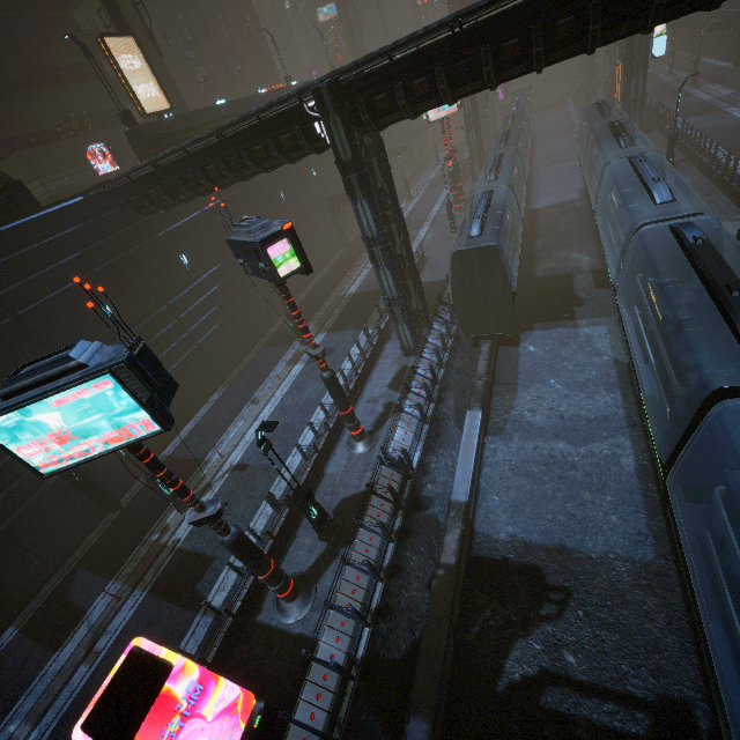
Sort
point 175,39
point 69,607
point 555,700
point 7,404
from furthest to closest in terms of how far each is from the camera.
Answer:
point 175,39 → point 69,607 → point 555,700 → point 7,404

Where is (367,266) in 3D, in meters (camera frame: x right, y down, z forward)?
(-0.25, -8.93, 31.92)

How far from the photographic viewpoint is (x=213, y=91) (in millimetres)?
36656

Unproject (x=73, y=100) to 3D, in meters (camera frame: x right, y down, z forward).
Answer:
(-21.28, -19.37, 26.55)

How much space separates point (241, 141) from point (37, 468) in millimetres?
13201

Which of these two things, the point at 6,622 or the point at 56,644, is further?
the point at 6,622

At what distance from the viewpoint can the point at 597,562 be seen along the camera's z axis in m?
10.7

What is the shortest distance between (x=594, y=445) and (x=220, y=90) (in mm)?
48037

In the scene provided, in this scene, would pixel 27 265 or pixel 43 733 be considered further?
pixel 27 265

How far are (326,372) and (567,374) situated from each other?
35.4 feet

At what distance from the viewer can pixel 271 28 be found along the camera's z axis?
6956 centimetres

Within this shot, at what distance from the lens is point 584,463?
13.1 metres

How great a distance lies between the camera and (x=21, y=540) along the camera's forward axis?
1502 cm

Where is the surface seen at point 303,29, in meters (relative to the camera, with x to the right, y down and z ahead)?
(-12.31, -63.04, 68.50)

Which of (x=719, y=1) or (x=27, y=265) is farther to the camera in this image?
(x=27, y=265)

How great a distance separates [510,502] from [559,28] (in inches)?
550

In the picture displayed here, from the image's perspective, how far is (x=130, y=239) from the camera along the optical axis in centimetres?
1916

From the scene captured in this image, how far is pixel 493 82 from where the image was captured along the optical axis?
1115 cm

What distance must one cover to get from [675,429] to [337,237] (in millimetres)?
33774

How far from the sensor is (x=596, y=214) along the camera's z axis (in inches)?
798

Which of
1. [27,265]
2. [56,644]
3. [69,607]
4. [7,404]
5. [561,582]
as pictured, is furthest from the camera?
[27,265]

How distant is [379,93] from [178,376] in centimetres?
1734

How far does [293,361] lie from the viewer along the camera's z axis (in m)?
23.3
